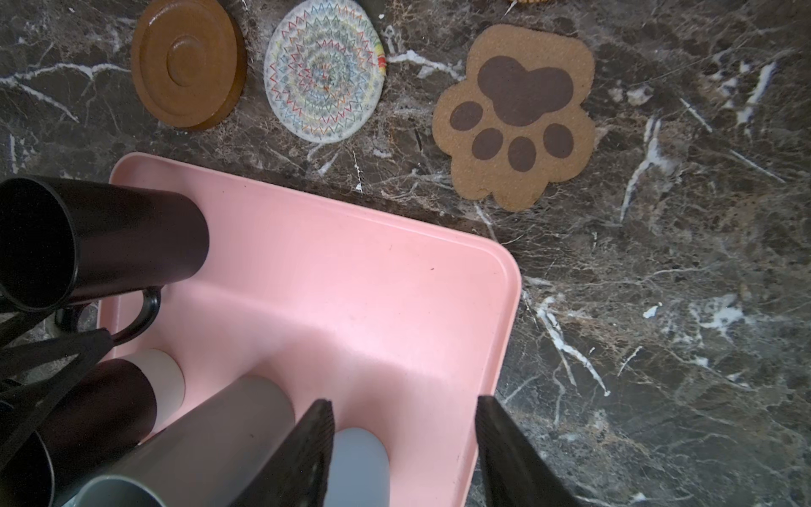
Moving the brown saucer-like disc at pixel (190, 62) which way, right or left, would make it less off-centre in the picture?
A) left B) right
B) right
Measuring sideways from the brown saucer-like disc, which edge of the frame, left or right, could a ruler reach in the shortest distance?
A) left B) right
A) left
